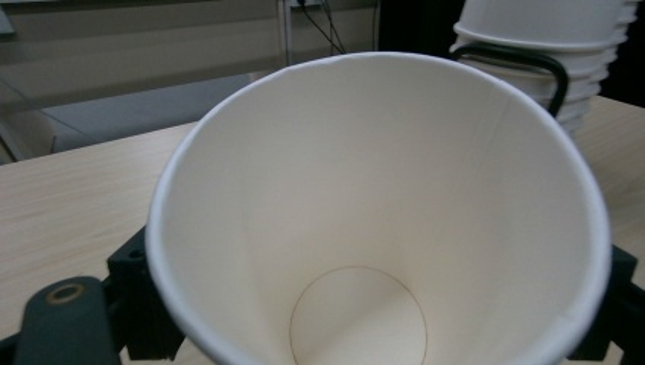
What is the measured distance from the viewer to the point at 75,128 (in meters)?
1.773

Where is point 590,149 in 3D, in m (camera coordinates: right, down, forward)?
(0.284, -0.035, 0.346)

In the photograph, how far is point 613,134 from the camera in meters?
0.373

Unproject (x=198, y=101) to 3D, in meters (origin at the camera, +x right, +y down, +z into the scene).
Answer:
(-0.779, -0.513, 2.067)

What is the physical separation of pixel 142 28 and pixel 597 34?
154.5 centimetres

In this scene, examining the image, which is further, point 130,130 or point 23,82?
point 130,130

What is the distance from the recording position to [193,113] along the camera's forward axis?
193.7 centimetres

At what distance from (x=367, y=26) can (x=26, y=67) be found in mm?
1472

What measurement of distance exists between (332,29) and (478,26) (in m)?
1.595

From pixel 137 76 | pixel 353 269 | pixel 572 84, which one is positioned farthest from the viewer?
pixel 137 76

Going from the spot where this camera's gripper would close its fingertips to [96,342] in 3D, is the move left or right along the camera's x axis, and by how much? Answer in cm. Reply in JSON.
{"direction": "left", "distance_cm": 4.4}

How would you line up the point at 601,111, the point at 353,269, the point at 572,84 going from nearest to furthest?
the point at 353,269, the point at 572,84, the point at 601,111

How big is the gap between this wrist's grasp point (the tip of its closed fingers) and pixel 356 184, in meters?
0.017

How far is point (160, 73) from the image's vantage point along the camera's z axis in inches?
56.83

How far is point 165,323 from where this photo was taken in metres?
0.074

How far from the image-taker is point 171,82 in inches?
58.33

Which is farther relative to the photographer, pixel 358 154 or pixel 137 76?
pixel 137 76

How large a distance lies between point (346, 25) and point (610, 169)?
1565 mm

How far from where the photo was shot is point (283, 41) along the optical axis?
5.285 feet

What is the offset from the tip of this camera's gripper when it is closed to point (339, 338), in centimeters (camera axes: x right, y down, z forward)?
(-0.2, 5.9, 2.8)

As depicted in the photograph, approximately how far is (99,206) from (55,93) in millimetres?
1398

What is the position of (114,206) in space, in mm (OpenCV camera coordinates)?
(-179, 20, 283)

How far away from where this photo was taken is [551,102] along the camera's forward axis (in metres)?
0.185

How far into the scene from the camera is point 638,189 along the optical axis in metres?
0.292

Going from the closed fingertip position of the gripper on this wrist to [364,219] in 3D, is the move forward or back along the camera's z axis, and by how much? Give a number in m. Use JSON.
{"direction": "forward", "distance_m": 0.028}

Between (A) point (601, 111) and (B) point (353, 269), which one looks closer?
(B) point (353, 269)
